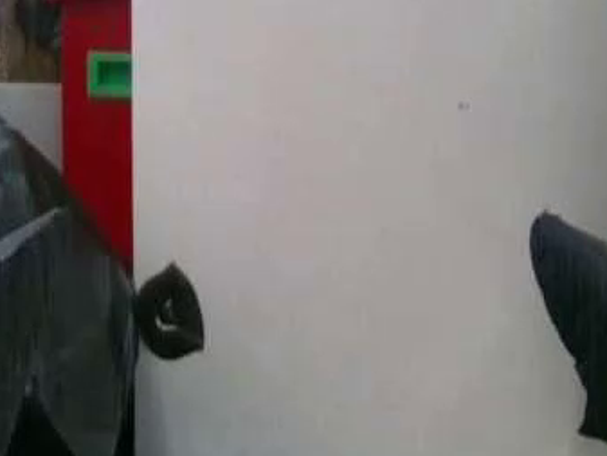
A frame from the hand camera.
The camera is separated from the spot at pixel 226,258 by 50 centimetres.
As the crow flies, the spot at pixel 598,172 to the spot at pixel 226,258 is 29 centimetres.
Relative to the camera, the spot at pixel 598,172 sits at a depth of 44 centimetres.
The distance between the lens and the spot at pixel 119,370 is 44 centimetres.
